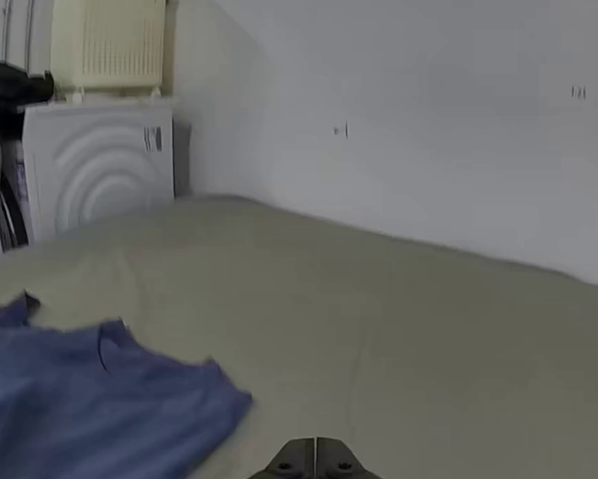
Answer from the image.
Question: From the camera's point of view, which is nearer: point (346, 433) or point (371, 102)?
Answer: point (346, 433)

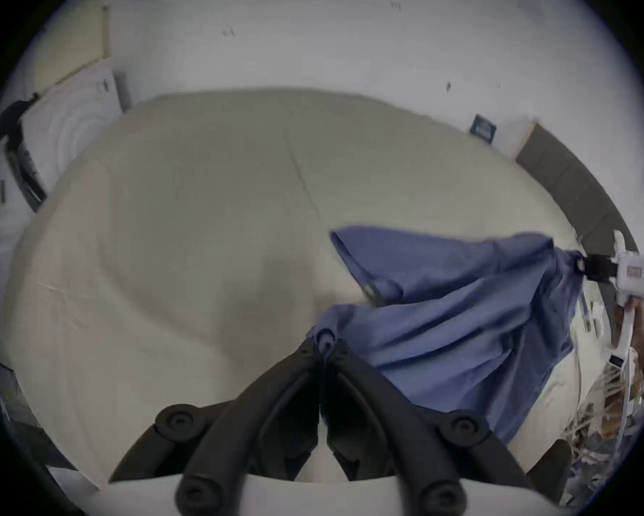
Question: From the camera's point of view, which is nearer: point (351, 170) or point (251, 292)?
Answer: point (251, 292)

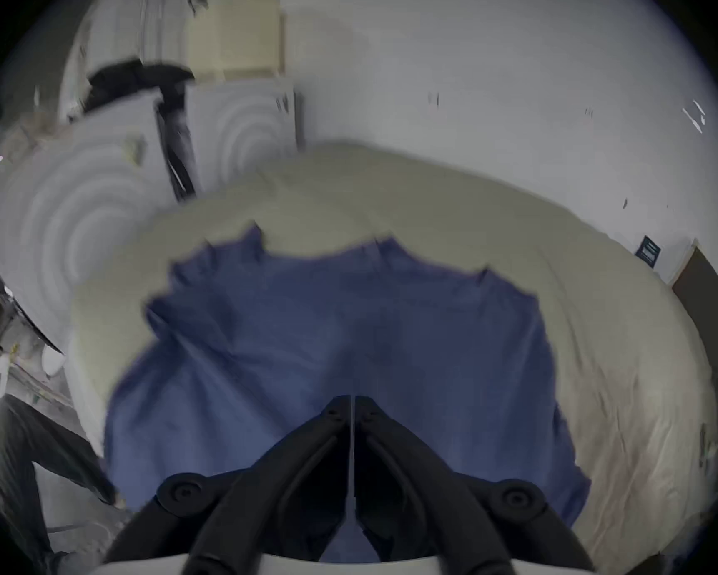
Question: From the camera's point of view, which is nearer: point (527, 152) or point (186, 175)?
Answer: point (186, 175)

